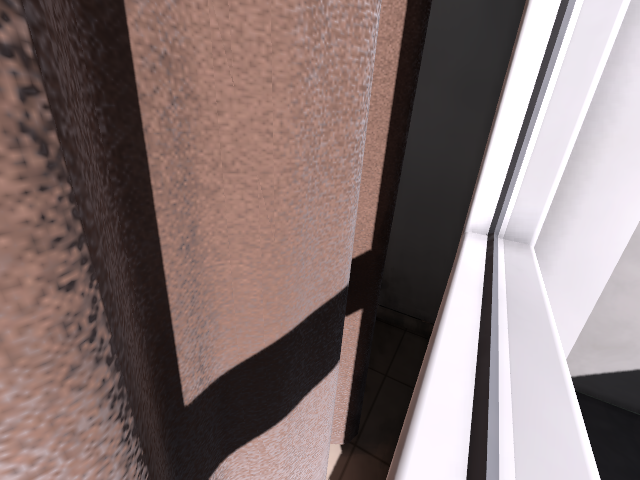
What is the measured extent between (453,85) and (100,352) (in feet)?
3.830

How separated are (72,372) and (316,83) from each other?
262mm

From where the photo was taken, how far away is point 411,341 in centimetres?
130.3

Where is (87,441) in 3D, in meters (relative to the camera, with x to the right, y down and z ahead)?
(-0.114, 0.099, 0.144)

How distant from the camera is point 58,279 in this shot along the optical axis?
0.116 metres

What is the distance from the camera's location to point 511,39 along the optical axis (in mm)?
882

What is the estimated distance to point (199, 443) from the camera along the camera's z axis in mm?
342

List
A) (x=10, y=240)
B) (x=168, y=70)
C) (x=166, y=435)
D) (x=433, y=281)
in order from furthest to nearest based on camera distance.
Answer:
(x=433, y=281) → (x=166, y=435) → (x=168, y=70) → (x=10, y=240)

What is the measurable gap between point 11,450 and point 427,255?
1.247 metres

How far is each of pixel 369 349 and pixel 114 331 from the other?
66.3 centimetres

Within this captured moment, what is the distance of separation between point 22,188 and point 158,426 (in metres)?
0.259

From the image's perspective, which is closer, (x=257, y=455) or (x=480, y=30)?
(x=257, y=455)

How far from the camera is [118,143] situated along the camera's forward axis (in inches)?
7.63

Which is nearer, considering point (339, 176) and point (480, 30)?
point (339, 176)

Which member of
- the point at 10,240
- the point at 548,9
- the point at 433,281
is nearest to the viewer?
the point at 10,240

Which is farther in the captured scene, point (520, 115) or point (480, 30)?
point (480, 30)

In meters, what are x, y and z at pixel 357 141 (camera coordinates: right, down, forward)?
(0.041, -0.108, 0.321)

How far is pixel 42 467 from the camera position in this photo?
132 millimetres

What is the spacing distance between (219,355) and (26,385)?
0.739ft

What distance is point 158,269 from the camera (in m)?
0.242

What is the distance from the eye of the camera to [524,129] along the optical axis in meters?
0.274

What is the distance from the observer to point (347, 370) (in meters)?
0.735

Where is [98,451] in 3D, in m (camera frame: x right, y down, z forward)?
(-0.114, 0.109, 0.151)
